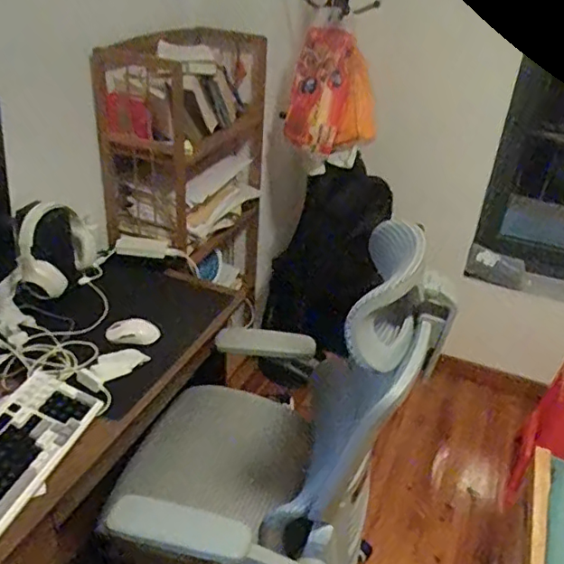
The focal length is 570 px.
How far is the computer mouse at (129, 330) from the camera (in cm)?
128.7
